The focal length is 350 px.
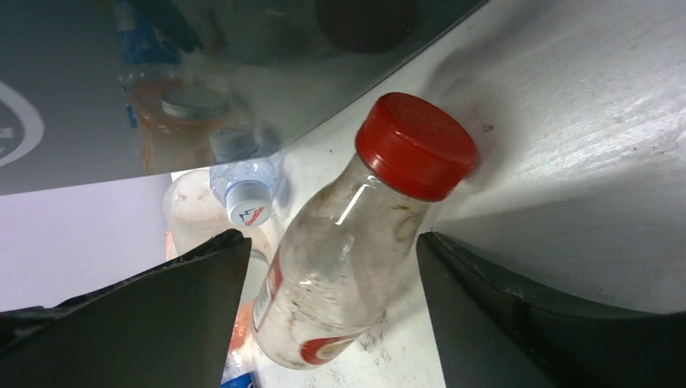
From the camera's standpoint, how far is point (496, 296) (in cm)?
7.9

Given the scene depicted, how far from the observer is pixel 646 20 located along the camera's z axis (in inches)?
3.35

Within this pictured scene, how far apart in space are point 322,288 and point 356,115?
0.10m

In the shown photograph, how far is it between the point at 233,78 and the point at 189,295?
0.226ft

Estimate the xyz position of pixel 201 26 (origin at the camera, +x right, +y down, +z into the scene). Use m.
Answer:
(-0.033, -0.040, 0.083)

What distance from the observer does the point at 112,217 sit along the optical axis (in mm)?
684

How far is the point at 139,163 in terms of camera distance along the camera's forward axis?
0.17m

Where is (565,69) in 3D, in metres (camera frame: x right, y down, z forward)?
(0.065, -0.036, 0.101)

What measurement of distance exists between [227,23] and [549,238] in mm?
112

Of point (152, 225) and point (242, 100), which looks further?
point (152, 225)

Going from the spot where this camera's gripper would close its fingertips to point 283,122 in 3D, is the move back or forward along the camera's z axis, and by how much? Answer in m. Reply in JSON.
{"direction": "forward", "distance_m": 0.038}

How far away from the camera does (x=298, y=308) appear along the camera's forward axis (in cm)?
13.4

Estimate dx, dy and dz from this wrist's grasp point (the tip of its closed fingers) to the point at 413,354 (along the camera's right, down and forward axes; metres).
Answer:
(0.039, 0.061, 0.022)

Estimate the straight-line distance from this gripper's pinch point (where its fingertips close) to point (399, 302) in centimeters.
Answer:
5.5

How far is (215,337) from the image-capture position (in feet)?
0.36

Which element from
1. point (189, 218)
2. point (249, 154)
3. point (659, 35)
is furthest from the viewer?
point (189, 218)

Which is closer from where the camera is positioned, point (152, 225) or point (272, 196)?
point (272, 196)

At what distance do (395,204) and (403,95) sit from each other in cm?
3.6

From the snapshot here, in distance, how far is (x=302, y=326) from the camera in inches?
5.44

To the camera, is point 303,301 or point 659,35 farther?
point 303,301

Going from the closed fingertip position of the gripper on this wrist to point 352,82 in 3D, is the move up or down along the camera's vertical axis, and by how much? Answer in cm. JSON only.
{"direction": "up", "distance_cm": 6.8}

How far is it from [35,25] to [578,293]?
0.492 feet

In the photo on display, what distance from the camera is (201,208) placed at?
0.982 ft

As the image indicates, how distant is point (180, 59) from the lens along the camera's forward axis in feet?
0.31

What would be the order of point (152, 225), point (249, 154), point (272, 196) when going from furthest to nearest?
point (152, 225)
point (272, 196)
point (249, 154)

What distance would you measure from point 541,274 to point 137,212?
76.4 centimetres

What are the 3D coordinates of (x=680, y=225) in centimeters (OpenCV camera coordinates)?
(8.3, 0.8, 8.4)
